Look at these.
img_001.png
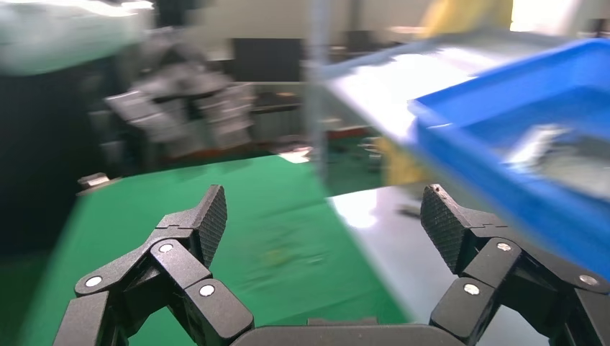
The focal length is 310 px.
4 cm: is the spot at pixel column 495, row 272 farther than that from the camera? yes
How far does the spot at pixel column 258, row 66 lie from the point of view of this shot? 221.4 cm
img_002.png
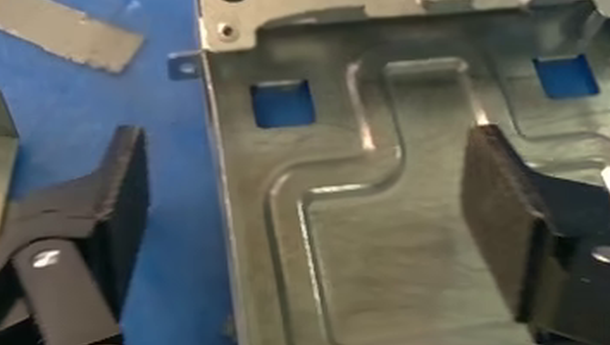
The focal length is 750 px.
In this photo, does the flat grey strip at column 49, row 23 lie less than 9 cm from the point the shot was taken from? no
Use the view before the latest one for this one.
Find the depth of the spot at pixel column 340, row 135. 263.2 cm
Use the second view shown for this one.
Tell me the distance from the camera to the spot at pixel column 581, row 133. 20.1 cm
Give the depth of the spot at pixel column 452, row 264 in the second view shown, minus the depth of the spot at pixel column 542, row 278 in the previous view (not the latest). 9.2 cm
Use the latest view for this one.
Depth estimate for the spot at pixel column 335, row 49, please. 20.4 cm
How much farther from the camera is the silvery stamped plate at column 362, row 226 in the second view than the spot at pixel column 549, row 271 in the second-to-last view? 9.6 cm
